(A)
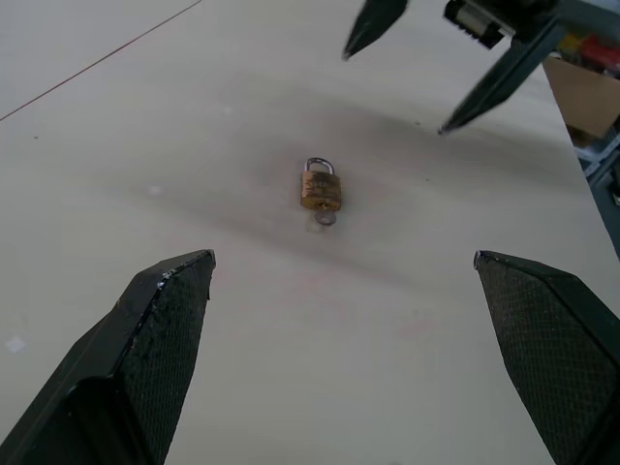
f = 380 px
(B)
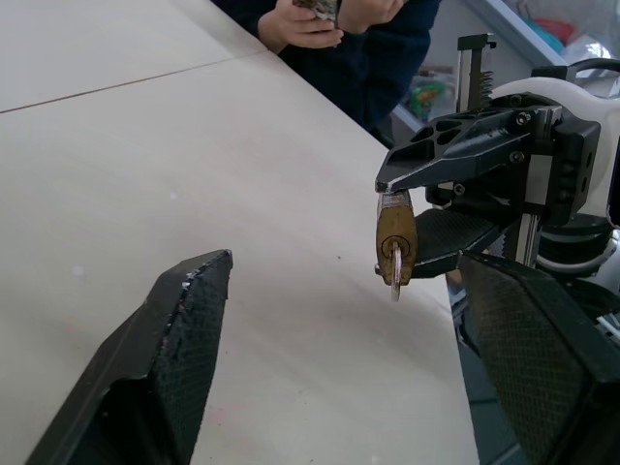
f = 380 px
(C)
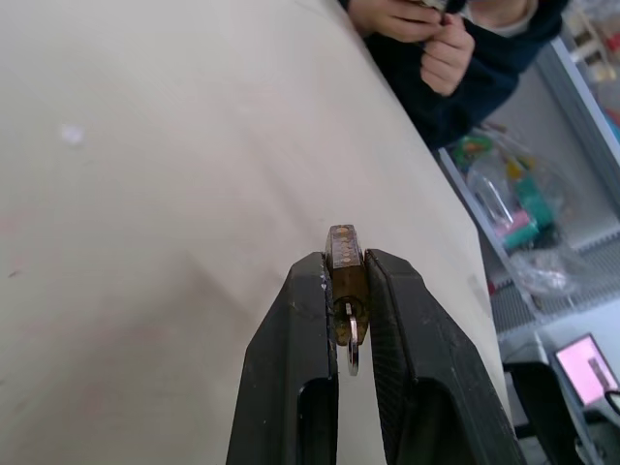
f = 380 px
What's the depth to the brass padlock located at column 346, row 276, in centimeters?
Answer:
9.4 centimetres
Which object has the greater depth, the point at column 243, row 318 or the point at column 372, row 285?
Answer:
The point at column 243, row 318
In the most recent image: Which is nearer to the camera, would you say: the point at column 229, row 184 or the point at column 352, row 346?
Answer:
The point at column 352, row 346
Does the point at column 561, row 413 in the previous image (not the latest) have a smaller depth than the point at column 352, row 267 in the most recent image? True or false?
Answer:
True
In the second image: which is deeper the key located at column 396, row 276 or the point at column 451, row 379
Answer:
The point at column 451, row 379
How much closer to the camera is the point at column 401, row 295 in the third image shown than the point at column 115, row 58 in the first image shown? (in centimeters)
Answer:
20.1 centimetres
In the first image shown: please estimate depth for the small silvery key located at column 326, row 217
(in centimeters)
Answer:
21.2 centimetres
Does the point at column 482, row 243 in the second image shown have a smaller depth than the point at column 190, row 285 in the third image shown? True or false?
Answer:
False
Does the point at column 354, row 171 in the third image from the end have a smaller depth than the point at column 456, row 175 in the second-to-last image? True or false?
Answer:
False
